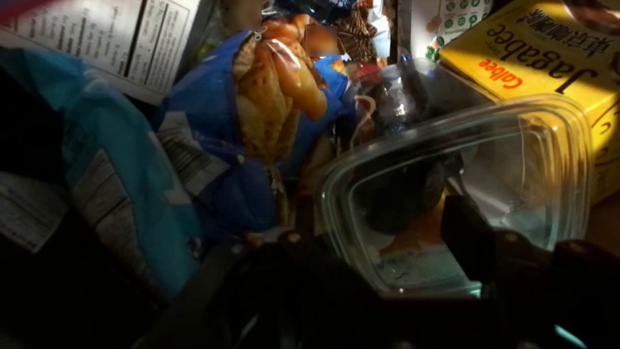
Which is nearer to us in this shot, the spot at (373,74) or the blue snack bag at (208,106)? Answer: the blue snack bag at (208,106)
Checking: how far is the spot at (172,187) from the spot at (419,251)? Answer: roughly 151mm
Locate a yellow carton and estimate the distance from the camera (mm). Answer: (542,58), 201mm
